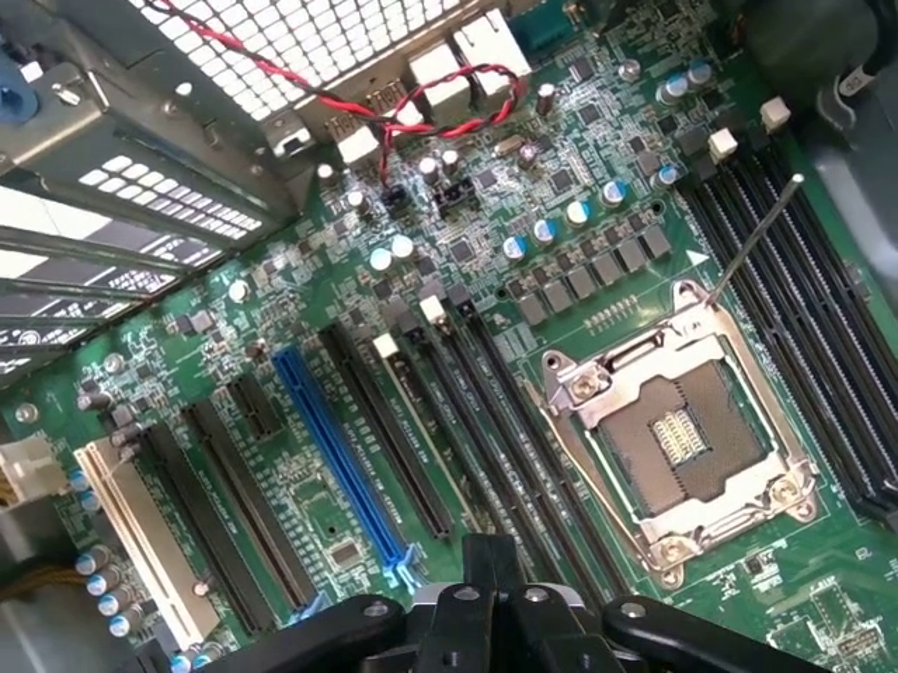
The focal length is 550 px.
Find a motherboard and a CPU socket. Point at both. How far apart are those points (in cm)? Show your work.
Motherboard: at (479, 347), depth ≈ 20.7 cm
CPU socket: at (696, 459), depth ≈ 20.7 cm
Gap in the image plane ≈ 9.3 cm
Depth gap = 20.7 - 20.7 = 0.0 cm
Total distance = √(gap in the image plane² + depth gap²) = √(9.3² + 0.0²) = 9.3 cm
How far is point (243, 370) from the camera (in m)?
0.217
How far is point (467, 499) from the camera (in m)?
0.212
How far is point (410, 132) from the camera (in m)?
0.201
